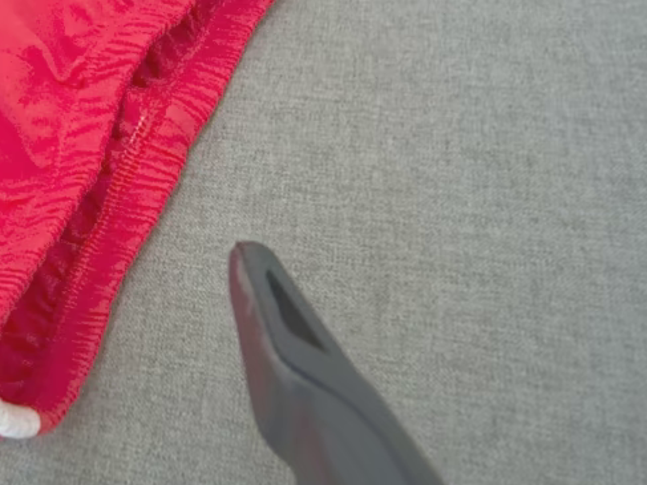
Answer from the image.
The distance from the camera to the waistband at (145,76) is 18.5 centimeters.
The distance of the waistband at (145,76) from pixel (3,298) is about 8.7 centimeters.
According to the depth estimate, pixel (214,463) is 15.2 centimeters from the camera.
